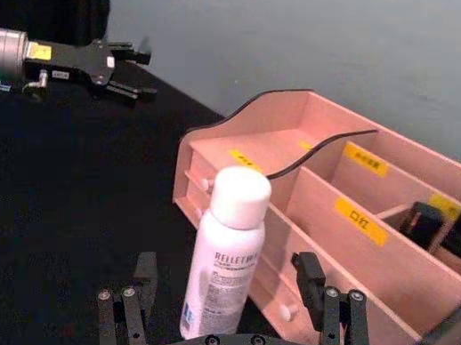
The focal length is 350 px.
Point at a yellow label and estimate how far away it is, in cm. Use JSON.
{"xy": [354, 216], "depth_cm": 28.7}
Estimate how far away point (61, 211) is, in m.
0.381
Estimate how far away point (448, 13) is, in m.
0.384
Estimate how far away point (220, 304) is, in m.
0.235
